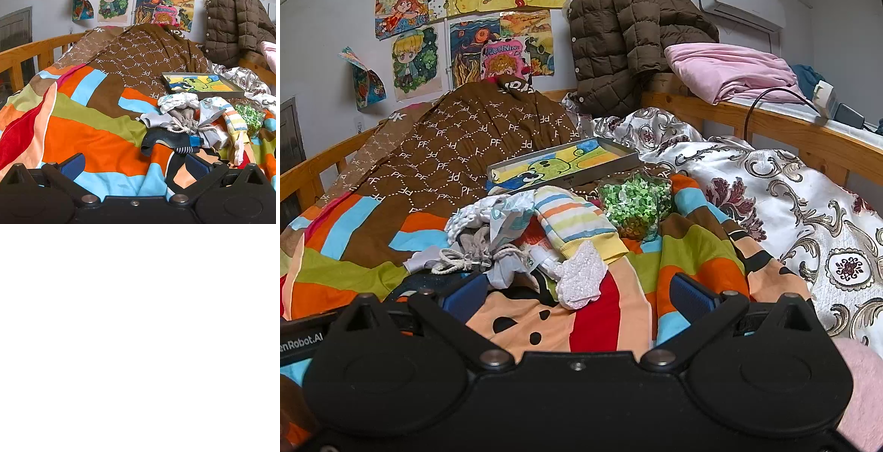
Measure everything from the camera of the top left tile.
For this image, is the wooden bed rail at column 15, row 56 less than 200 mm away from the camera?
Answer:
no
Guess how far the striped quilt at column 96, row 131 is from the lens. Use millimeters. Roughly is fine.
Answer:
282 mm
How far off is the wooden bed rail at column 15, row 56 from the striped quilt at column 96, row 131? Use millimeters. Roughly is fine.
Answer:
387 mm
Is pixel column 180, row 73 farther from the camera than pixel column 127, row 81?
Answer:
yes
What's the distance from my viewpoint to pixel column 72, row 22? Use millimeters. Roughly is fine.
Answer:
1174 mm
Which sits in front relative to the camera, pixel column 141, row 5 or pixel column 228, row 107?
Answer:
pixel column 228, row 107
